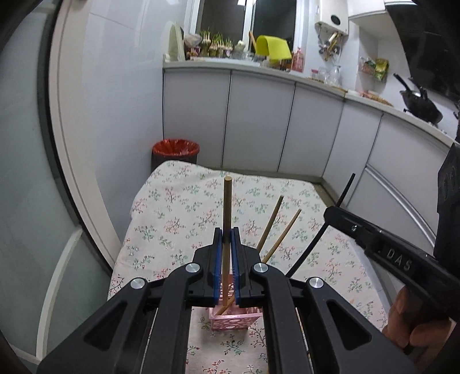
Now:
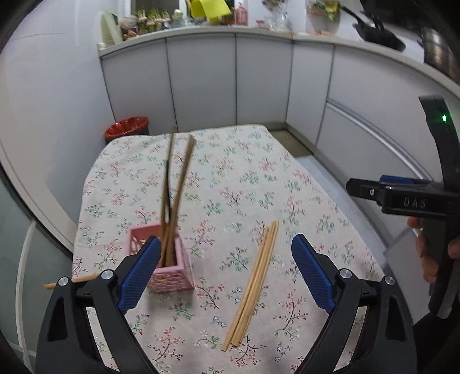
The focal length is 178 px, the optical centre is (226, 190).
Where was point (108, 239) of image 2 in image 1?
[159, 266]
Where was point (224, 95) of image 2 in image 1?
[274, 141]
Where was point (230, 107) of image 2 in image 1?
[276, 153]
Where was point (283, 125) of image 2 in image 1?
[319, 180]
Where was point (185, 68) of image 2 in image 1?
[243, 105]
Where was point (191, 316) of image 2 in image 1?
[241, 352]
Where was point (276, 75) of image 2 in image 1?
[324, 130]
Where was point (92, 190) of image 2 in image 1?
[144, 210]
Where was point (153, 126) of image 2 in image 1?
[202, 154]
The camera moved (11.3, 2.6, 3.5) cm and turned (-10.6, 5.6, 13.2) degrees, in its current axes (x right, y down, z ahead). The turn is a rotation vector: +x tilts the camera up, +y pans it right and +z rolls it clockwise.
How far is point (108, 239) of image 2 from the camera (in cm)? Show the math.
Same point in image 1: (159, 266)
Lens distortion: too large to triangulate
Depth by eye ≈ 31.0 cm
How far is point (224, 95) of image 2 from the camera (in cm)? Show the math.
Same point in image 1: (274, 141)
Lens distortion: too large to triangulate
Depth by eye ≈ 101.4 cm
